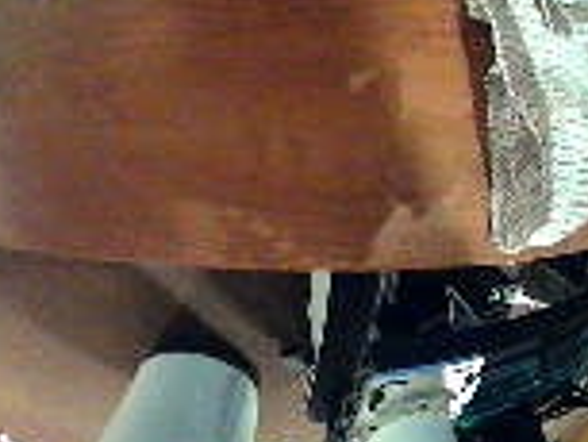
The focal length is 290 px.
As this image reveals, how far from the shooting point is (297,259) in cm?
16.0

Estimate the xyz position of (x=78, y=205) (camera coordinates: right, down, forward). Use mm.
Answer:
(-123, -8, 135)

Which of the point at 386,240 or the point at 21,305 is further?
the point at 21,305

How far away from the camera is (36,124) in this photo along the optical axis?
11.5 cm

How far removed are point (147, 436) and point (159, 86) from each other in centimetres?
91.2

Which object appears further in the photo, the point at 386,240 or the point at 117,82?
the point at 386,240

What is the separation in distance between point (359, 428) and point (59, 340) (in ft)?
4.83

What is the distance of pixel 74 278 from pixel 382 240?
122.2cm

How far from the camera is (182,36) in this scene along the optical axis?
4.51 inches

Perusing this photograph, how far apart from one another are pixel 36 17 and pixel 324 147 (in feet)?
0.59

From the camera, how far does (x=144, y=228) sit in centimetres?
14.4

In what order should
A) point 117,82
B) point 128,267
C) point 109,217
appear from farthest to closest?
1. point 128,267
2. point 109,217
3. point 117,82

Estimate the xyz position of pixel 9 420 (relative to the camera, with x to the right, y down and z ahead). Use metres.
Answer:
(-2.252, 1.955, 1.391)

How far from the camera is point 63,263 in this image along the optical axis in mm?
906

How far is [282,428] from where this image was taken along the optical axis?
1320mm

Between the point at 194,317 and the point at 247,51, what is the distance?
1.06 meters

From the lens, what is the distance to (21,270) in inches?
35.52

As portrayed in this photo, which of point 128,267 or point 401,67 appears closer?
point 401,67

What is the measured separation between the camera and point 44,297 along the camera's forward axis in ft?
3.14

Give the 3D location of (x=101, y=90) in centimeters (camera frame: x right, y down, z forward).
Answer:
(-9.4, -7.0, 11.6)

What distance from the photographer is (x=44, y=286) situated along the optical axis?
0.94m

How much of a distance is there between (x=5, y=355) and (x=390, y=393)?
6.929 ft

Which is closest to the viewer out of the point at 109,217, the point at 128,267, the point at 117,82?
the point at 117,82
